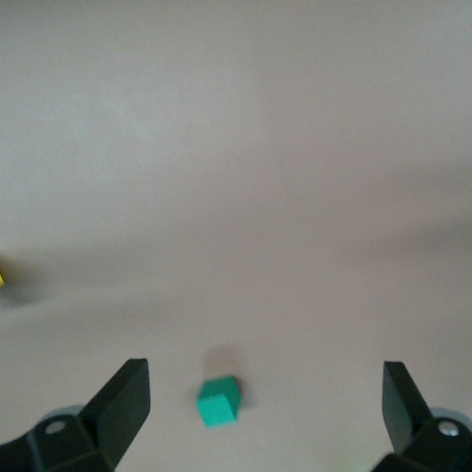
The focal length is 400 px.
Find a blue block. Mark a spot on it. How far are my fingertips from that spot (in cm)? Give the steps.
Where the fingertips would meet: pixel (270, 371), depth ≈ 16.4 cm
Blue block: pixel (219, 399), depth ≈ 57.9 cm
Forward = object depth − fingertip depth = 57.9 − 16.4 = 41.5 cm
Right of the fingertips ≈ -10.2 cm
Down from the fingertips ≈ 19.3 cm
Distance = √(forward² + right² + down²) = √(41.5² + (-10.2)² + 19.3²) = 46.9 cm
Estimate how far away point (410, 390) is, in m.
0.122
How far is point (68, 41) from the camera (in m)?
0.497
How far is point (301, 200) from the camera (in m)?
0.540
